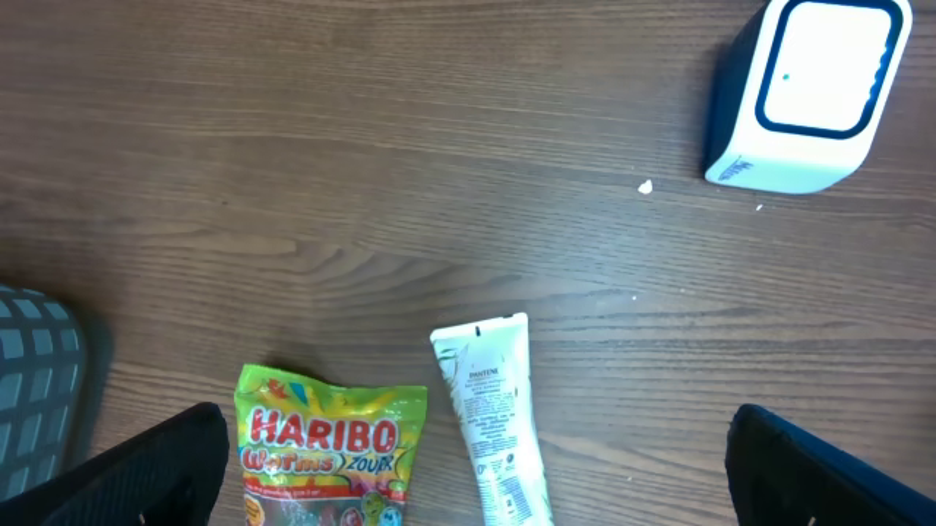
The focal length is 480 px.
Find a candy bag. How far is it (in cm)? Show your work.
Location: (326, 436)
Opposite edges: (239, 443), (411, 466)
Span in pixels = √((411 - 239)² + (466 - 443)²) = 174 px
Physical span ≈ 12.6 cm
Distance = focal length × physical span / span in pixels = 480 × 12.6 / 174 = 34.8 cm
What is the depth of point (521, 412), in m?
0.346
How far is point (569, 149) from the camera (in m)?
0.387
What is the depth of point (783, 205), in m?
0.374
